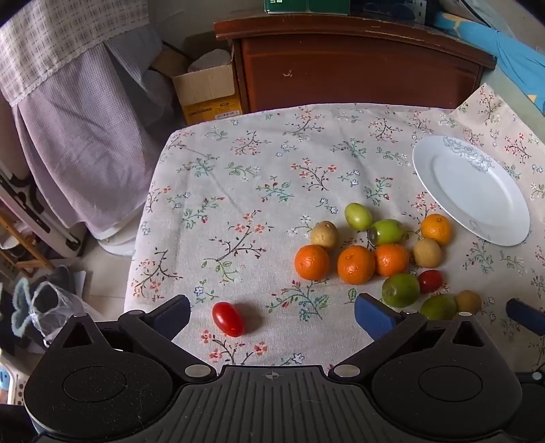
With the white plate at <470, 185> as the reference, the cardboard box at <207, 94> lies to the left in the picture.
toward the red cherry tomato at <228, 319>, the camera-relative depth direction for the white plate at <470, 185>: closer
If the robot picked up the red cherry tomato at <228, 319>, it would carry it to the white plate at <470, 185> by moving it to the right in the frame.
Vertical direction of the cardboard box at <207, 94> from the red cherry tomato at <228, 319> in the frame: up
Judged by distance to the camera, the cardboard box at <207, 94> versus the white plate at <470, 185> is farther.
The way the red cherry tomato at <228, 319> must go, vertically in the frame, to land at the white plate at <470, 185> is up.
